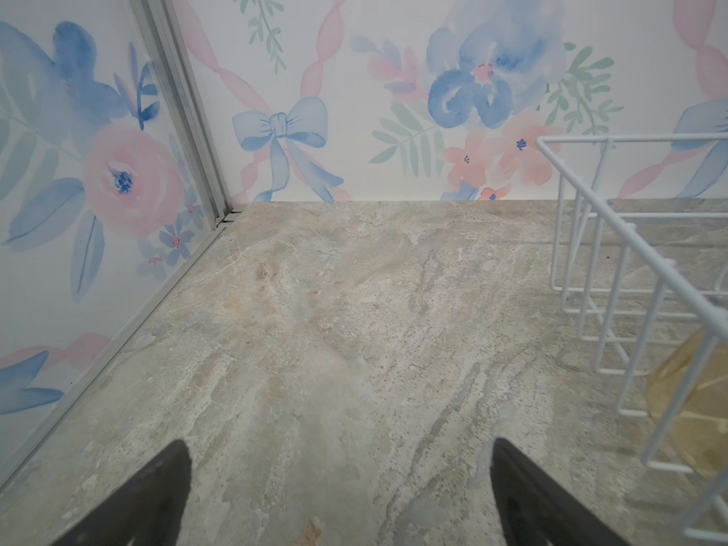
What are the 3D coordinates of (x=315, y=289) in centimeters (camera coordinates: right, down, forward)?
(-5.0, 1.6, 30.3)

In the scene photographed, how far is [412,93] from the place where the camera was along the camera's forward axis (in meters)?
0.404

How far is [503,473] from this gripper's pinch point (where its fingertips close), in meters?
0.047

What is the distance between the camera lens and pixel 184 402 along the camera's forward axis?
0.695 ft

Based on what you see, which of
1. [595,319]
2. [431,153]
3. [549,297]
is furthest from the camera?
[431,153]

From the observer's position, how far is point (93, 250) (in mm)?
299

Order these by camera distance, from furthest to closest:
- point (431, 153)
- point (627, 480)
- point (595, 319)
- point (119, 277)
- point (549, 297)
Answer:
point (431, 153) > point (119, 277) > point (549, 297) > point (595, 319) > point (627, 480)

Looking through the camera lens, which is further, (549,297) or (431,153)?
(431,153)

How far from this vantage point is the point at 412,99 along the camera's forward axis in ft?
1.337

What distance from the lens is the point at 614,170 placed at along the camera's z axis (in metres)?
0.434

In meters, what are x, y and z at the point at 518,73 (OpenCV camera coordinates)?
(0.182, -0.221, 0.386)

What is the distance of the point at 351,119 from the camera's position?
425 mm

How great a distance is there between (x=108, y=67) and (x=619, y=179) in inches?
25.03

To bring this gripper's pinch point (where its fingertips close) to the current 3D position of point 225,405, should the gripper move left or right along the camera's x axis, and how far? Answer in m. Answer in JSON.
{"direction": "left", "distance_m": 0.091}

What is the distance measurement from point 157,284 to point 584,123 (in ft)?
1.906

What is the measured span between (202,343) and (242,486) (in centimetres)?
12.3

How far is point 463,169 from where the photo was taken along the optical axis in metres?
0.449

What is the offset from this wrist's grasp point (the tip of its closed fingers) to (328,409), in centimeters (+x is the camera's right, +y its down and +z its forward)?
(-1.6, 3.4, 11.3)

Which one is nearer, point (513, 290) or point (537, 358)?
point (537, 358)

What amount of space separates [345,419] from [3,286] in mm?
292

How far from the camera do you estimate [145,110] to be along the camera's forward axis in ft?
1.200

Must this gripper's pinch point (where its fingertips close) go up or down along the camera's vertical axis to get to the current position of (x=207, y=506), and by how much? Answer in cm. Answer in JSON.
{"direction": "down", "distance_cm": 7.0}

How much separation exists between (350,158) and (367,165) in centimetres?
2.7

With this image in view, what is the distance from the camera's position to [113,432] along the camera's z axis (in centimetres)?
19.6

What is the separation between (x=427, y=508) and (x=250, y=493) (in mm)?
98

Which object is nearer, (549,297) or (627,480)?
(627,480)

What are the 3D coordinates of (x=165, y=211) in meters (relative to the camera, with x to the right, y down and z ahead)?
(-0.273, -0.078, 0.400)
